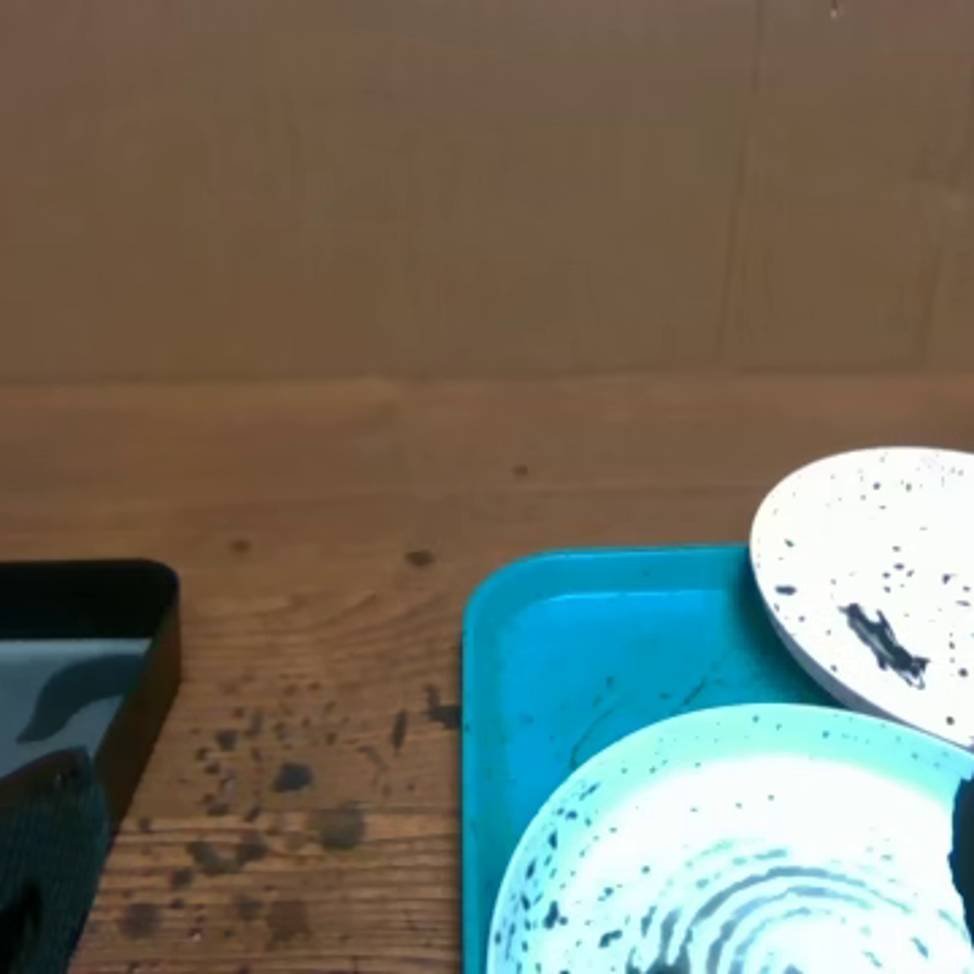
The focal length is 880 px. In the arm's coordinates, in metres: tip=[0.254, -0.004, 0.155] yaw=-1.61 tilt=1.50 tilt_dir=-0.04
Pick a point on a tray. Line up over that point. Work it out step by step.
Tray: pixel (615, 634)
Going straight down, the gripper lands: below the image
Offset right in the image ≈ 0.037 m
Offset up in the image ≈ 0.224 m
Image right, in the arm's axes = (cos(yaw), sin(yaw)) = (cos(-1.61), sin(-1.61)) = (-0.039, -0.999)
Image up, in the arm's axes = (-sin(yaw), cos(yaw)) = (0.999, -0.039)
Move = offset right * image right + offset up * image up = 0.037 * (-0.039, -0.999) + 0.224 * (0.999, -0.039) = (0.222, -0.046) m
New position = tip + move = (0.254, -0.004) + (0.222, -0.046) = (0.476, -0.050) m
Length of the move = sqrt(0.222^2 + (-0.046)^2) = 0.227 m
Lined up to begin with (within 0.02 m)? 0.227 >= 0.02, so no
